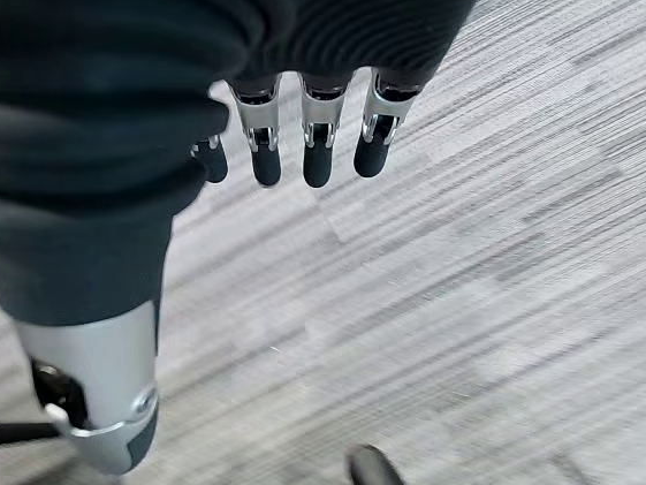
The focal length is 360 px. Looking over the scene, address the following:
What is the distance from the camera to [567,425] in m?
0.497

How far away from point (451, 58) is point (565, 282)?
489mm

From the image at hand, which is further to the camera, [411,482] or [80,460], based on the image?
[80,460]

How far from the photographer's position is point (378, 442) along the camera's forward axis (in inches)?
21.40

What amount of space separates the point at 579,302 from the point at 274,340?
47.6 cm

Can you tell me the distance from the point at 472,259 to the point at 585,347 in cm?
18.9

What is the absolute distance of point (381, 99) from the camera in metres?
0.129

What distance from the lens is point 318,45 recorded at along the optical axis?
7.5cm

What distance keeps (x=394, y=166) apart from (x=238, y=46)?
26.90 inches

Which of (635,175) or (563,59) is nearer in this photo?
(635,175)

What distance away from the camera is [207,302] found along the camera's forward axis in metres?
0.722

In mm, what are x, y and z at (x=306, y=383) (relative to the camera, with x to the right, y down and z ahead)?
(-27, 242, 605)

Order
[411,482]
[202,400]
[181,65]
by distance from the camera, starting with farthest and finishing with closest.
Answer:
[202,400] → [411,482] → [181,65]

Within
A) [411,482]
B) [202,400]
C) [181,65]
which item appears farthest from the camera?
[202,400]

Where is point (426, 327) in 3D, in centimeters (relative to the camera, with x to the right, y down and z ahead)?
(16.6, 13.8, 59.0)

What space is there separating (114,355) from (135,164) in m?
0.039

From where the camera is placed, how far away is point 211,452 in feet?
1.968

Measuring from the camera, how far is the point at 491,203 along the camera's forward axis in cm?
64.1

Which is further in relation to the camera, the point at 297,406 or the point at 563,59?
the point at 563,59

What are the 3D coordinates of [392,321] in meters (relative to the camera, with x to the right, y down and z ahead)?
(0.115, 0.133, 0.608)

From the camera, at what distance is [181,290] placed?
75.3 cm

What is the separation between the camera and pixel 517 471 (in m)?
0.490

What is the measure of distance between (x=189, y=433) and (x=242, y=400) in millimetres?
122
